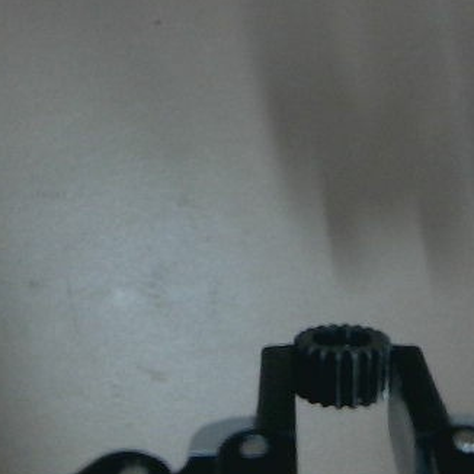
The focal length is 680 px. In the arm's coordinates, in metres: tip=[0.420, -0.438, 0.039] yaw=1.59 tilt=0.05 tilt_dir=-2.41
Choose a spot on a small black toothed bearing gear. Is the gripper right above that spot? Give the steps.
Small black toothed bearing gear: at (340, 359)
Where the gripper would land: (340, 388)
Offset right in the picture: about 0.000 m
Offset up in the picture: about 0.012 m
Picture right, in the arm's axes = (cos(yaw), sin(yaw)) = (cos(1.59), sin(1.59)) = (-0.019, 1.000)
Picture up, in the arm's axes = (-sin(yaw), cos(yaw)) = (-1.000, -0.019)
Move = offset right * picture right + offset up * picture up = 0.000 * (-0.019, 1.000) + 0.012 * (-1.000, -0.019) = (-0.012, 0.000) m
Goal = tip + move = (0.420, -0.438) + (-0.012, 0.000) = (0.408, -0.438) m
Distance to move = sqrt((-0.012)^2 + 0.000^2) = 0.012 m
Lined up (within 0.02 m)? 0.012 < 0.02, so yes
